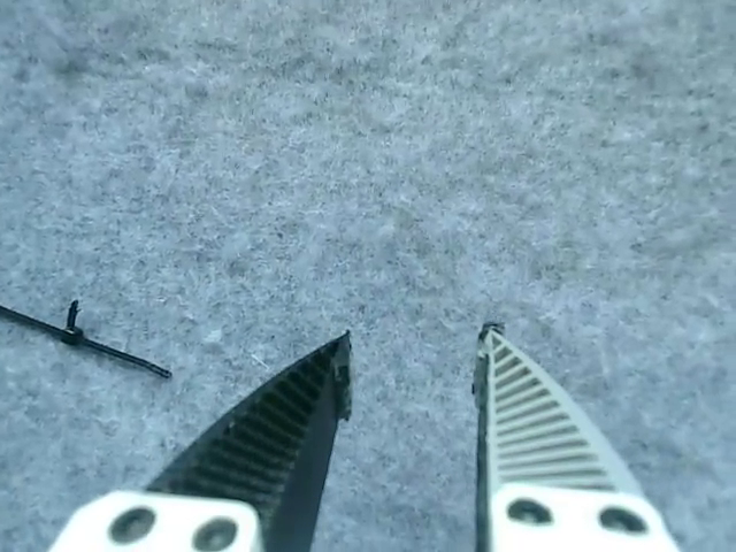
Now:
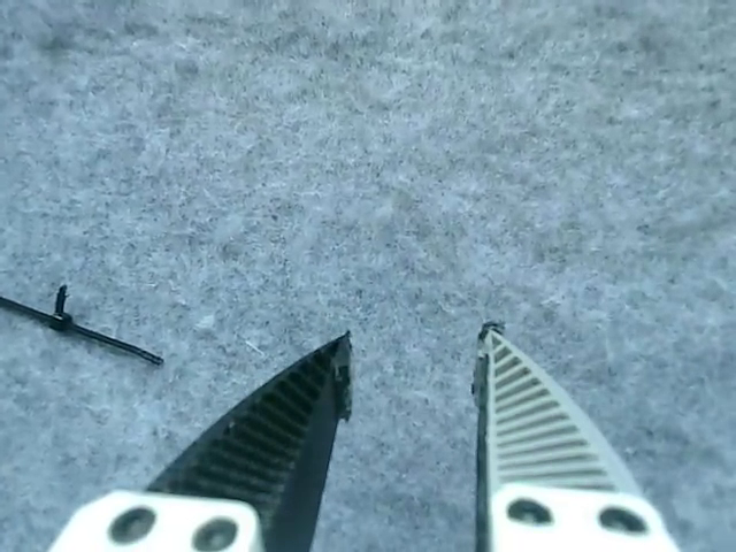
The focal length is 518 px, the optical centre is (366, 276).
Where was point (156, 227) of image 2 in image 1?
[166, 243]
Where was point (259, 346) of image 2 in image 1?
[264, 360]
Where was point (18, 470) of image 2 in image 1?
[29, 481]
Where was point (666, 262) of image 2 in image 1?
[658, 279]
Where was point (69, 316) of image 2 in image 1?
[80, 330]
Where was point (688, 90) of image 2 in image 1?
[678, 114]
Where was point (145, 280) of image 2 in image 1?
[154, 295]
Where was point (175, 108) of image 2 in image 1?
[185, 130]
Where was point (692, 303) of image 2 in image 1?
[684, 319]
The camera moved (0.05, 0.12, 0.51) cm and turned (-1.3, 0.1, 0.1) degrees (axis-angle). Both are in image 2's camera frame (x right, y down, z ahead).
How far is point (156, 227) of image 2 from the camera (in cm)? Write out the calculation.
In image 1: (166, 243)
Lens distortion: small
Without the rotation = (166, 243) rotated by (1.3, -0.1, -0.1) degrees = (165, 232)
Parallax in x = 165 - 156 = 9 px, too small to triangulate
Depth by eye ≈ 16.0 cm
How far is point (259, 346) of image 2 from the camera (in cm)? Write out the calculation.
In image 1: (264, 360)
Lens distortion: small
Without the rotation = (264, 360) rotated by (1.3, -0.1, -0.1) degrees = (264, 348)
Parallax in x = 264 - 259 = 5 px, too small to triangulate
Depth by eye ≈ 15.5 cm
